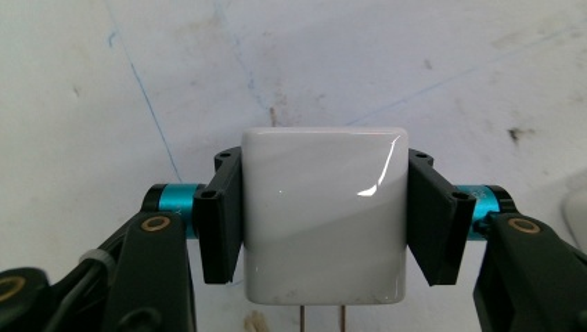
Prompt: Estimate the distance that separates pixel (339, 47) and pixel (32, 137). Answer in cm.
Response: 16.6

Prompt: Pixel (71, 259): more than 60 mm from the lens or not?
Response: Yes.

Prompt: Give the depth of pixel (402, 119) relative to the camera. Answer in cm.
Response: 15.7

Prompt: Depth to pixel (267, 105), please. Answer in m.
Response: 0.156

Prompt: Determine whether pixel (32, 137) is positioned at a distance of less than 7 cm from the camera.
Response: No.

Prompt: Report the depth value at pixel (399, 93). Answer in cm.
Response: 15.8

